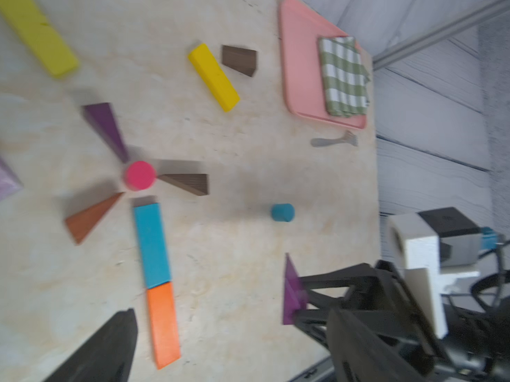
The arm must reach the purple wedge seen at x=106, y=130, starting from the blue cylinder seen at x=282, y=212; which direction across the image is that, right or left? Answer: Left
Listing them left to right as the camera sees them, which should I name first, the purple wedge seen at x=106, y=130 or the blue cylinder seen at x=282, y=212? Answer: The purple wedge
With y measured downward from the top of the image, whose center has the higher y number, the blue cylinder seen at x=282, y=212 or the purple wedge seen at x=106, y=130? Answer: The blue cylinder
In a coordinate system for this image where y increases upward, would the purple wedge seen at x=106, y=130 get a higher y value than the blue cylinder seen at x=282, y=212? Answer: Yes
